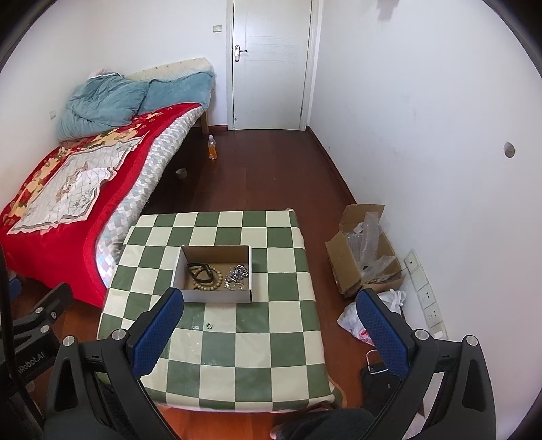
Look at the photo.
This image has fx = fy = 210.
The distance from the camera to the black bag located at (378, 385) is 624 millimetres.
